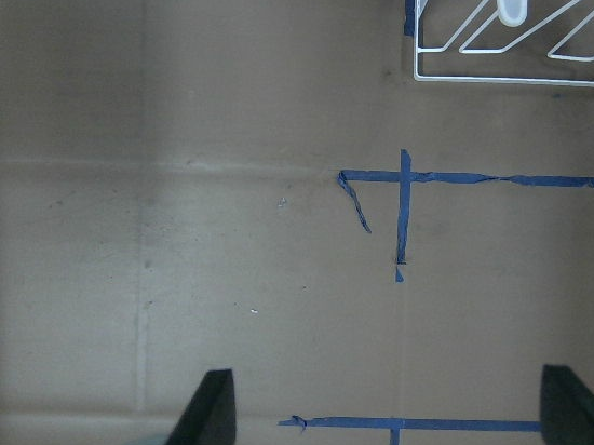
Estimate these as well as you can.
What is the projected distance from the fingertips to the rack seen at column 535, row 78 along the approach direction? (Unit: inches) Approximately 13.4 inches
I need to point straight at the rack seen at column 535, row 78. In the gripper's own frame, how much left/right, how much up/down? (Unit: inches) Right by 6.6 inches, up by 5.4 inches
